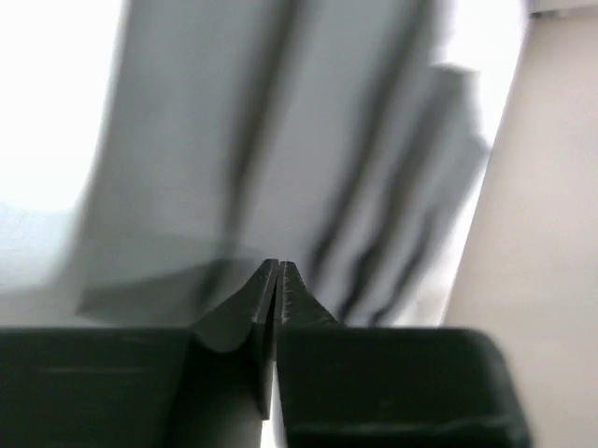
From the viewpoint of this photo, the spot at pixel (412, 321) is 56.7 centimetres away.
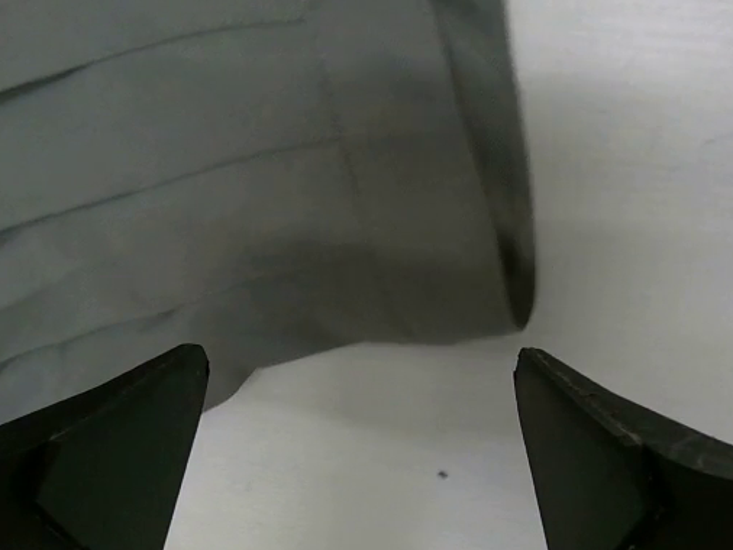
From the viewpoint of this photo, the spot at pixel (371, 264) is 21.8 centimetres away.
